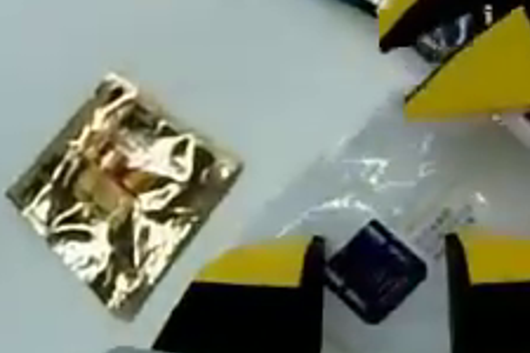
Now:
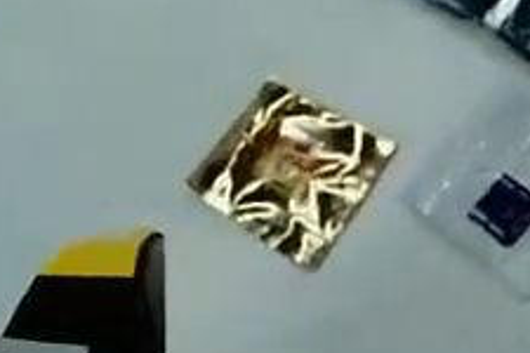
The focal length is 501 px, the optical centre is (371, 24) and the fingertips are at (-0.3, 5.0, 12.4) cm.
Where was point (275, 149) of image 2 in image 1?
[101, 161]
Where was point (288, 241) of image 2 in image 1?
[102, 279]
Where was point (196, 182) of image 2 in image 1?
[17, 196]
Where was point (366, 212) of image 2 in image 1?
[193, 252]
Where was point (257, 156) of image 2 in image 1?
[82, 169]
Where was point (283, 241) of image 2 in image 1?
[97, 278]
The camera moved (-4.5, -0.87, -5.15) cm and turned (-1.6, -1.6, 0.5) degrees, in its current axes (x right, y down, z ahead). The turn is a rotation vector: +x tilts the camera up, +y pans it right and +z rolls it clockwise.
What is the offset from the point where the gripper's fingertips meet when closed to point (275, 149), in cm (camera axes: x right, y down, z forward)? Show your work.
Same point in image 1: (101, 161)
Lens distortion: too large to triangulate
Depth by eye ≈ 19.7 cm
Right of the camera ≈ -3.9 cm
Down from the camera ≈ 5.1 cm
From the fingertips = (right, down, depth) - fingertips = (-3.9, 5.1, 19.7) - (-0.3, 5.0, 12.4) = (-3.6, 0.1, 7.3) cm
Between the fingers? no
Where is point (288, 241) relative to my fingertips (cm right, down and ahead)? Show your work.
Same point in image 1: (102, 279)
Lens distortion: too large to triangulate
Depth by eye ≈ 17.5 cm
Right of the camera ≈ -3.1 cm
Down from the camera ≈ 8.2 cm
From the fingertips = (right, down, depth) - fingertips = (-3.1, 8.2, 17.5) - (-0.3, 5.0, 12.4) = (-2.8, 3.2, 5.1) cm
Between the fingers? no
